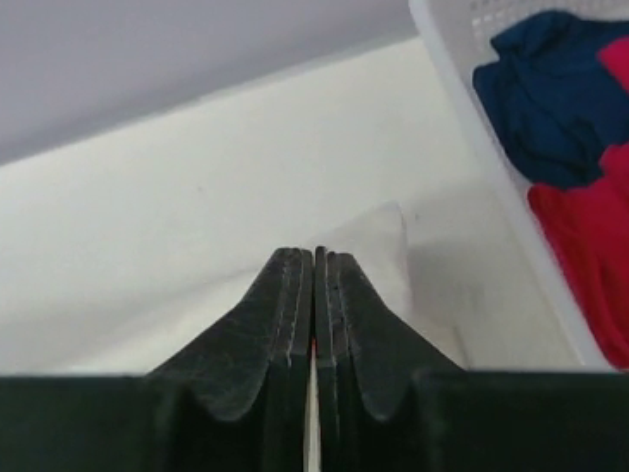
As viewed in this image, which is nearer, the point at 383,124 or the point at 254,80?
the point at 383,124

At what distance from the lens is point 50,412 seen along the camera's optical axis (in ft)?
0.10

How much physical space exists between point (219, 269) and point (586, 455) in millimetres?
555

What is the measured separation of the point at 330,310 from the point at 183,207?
52.1cm

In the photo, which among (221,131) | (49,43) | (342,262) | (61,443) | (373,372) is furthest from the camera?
(221,131)

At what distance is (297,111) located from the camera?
24.26 inches

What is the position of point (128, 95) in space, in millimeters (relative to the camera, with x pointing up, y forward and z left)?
(136, 647, 180)

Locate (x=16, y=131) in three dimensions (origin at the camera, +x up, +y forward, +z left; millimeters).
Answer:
(103, 663, 296)

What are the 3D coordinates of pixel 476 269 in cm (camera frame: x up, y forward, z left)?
(-2.5, 52.2, -12.3)

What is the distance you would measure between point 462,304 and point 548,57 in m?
0.21

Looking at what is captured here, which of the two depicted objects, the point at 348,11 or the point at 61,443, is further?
the point at 348,11

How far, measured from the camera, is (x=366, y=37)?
2.087 feet

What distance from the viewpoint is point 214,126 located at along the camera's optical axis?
0.63 meters

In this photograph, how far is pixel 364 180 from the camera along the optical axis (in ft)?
1.88

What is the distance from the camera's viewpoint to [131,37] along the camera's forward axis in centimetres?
57.6

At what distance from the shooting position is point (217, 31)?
59.3 cm

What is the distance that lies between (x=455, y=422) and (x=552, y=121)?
52.2 cm

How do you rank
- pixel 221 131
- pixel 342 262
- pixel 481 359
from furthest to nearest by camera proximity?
1. pixel 221 131
2. pixel 481 359
3. pixel 342 262

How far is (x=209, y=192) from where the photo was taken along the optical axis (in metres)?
0.61

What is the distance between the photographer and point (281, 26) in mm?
603

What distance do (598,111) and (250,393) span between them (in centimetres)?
48.1

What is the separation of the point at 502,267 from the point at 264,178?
0.22 meters

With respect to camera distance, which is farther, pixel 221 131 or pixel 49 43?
pixel 221 131
